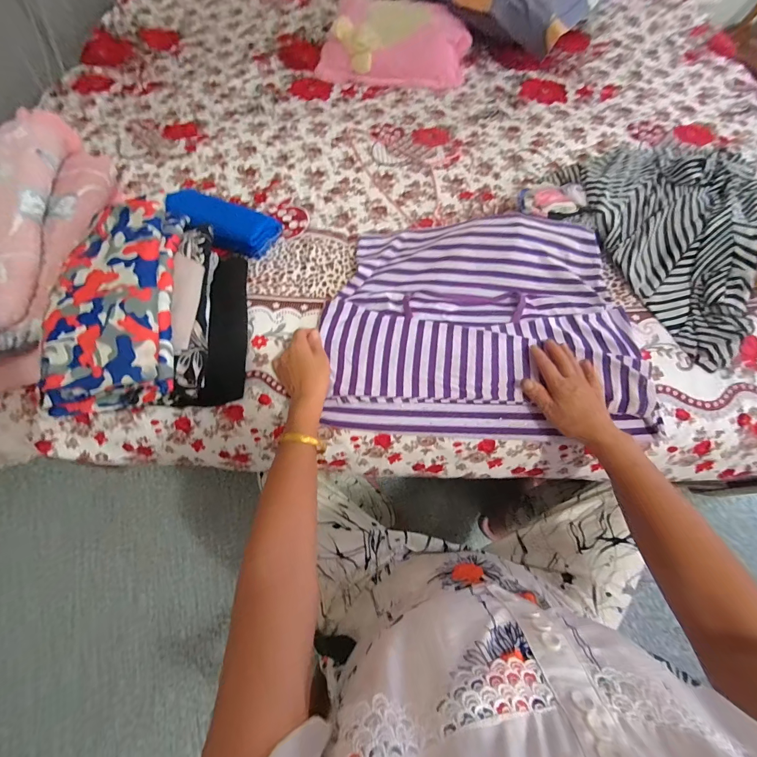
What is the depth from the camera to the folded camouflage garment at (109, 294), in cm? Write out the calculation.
Opposite edges: (117, 204), (102, 411)
Real span parallel to the image plane ≈ 26.8 cm
Span in the image = √((117 − 102)² + (411 − 204)²) = 208 px
Focal length ≈ 330 px
Distance = focal length × real span / span in the image = 330 × 26.8 / 208 = 42.5 cm
